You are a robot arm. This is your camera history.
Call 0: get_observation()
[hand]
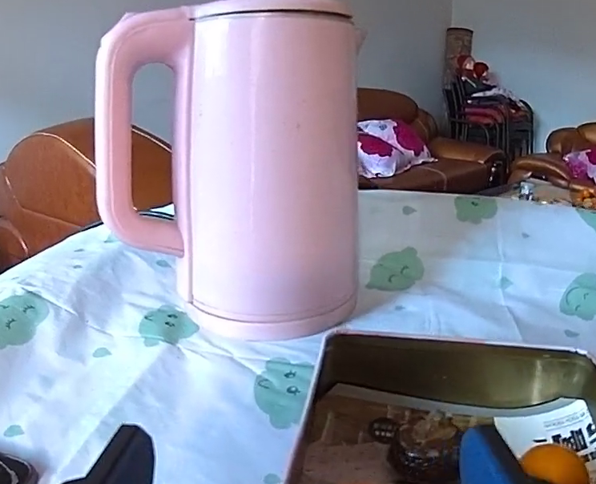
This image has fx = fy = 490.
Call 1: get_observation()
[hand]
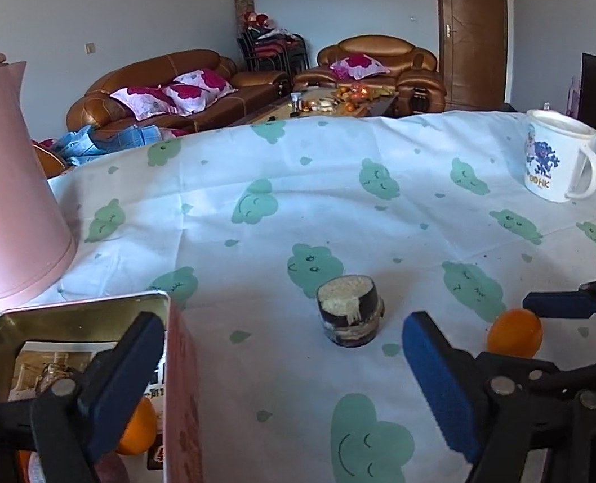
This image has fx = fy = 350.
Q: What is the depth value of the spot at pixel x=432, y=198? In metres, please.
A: about 0.363 m
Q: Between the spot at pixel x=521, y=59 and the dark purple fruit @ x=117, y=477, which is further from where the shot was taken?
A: the spot at pixel x=521, y=59
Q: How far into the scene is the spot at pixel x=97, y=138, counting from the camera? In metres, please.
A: about 1.216 m
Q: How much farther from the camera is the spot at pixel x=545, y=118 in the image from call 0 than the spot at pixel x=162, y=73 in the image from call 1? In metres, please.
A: 1.391 m
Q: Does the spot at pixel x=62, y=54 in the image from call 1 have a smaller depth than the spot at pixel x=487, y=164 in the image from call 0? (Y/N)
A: Y
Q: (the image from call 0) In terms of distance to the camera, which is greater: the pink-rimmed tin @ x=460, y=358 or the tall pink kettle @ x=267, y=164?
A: the tall pink kettle
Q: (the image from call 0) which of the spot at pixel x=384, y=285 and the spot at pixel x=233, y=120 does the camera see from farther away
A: the spot at pixel x=384, y=285
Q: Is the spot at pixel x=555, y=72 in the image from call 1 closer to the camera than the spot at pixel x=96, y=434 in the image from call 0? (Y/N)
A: N
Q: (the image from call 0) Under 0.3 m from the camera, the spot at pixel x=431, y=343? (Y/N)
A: Y
